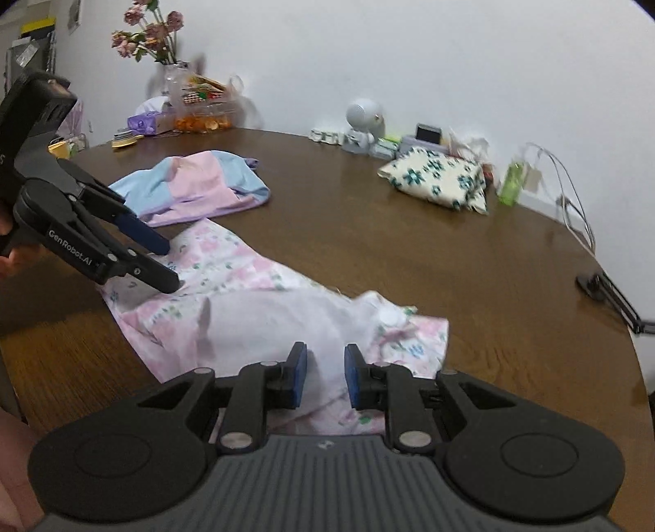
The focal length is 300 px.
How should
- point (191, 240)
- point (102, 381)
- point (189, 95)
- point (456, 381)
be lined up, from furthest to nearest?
point (189, 95) > point (191, 240) > point (102, 381) > point (456, 381)

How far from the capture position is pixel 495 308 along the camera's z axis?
0.264 meters

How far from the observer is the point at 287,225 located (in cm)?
35.1

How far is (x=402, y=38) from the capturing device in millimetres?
525

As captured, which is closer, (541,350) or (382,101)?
(541,350)

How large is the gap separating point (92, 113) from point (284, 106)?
1.647m

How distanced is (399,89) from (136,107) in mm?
1267

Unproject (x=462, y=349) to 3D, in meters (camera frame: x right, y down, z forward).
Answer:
(0.106, 0.057, 0.220)

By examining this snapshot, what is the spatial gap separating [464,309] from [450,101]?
1.753 ft

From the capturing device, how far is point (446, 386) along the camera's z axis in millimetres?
77

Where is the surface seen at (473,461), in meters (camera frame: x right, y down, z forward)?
(0.028, 0.036, 0.046)

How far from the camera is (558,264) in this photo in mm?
352

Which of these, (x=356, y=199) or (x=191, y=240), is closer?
(x=191, y=240)

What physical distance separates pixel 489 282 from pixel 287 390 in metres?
0.282

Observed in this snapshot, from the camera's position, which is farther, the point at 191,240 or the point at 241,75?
the point at 241,75

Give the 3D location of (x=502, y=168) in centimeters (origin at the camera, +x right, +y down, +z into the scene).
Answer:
(38.5, -24.2, 56.7)

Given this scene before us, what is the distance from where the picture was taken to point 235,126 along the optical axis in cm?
87.5

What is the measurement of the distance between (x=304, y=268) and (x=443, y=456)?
0.243 metres

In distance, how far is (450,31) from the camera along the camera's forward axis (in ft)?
1.517

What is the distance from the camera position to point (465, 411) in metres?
0.064

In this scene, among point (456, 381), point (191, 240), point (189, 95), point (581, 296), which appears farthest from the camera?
point (189, 95)

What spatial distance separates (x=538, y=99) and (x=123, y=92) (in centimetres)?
173.6

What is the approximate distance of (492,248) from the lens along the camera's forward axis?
1.178 ft
